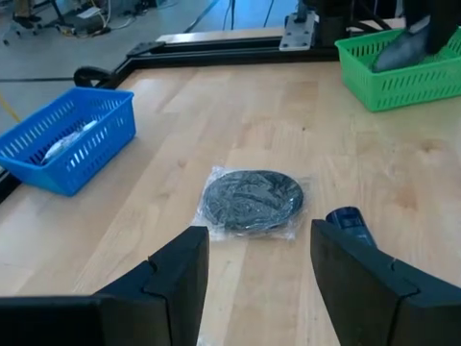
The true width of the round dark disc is 9.4 centimeters.
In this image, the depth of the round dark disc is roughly 29.7 centimeters.
